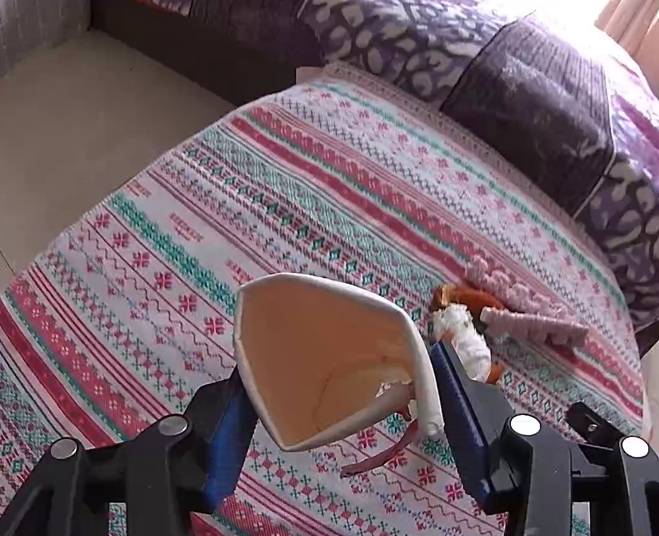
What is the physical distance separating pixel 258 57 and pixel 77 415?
0.649 m

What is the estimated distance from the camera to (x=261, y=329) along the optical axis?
0.101 metres

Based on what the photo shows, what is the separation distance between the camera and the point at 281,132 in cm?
41.2

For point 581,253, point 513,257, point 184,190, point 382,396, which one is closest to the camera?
point 382,396

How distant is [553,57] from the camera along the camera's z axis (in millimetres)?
584

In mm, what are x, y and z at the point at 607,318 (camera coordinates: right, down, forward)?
(347, 67, 393)

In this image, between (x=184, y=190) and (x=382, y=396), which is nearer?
(x=382, y=396)

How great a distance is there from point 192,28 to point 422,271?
72.3 centimetres

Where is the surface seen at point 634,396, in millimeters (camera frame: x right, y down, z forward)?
(361, 159, 339)

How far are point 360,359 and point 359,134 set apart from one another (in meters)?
0.374

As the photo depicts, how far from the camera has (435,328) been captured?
0.319m

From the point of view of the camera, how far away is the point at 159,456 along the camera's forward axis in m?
0.065

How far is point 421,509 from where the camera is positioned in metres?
0.245

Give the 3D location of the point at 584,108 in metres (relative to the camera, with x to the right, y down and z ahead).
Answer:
(0.419, -0.263, 0.501)

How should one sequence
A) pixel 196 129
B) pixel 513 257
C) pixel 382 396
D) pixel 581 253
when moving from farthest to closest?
pixel 196 129
pixel 581 253
pixel 513 257
pixel 382 396

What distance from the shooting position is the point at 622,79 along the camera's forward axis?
0.750 meters

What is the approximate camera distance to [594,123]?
478mm

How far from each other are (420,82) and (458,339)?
41.0 centimetres

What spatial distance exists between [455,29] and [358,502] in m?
0.636

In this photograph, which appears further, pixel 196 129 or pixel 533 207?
pixel 196 129

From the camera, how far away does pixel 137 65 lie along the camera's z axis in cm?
83.7

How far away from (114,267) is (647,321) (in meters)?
0.722

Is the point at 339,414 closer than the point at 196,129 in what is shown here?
Yes
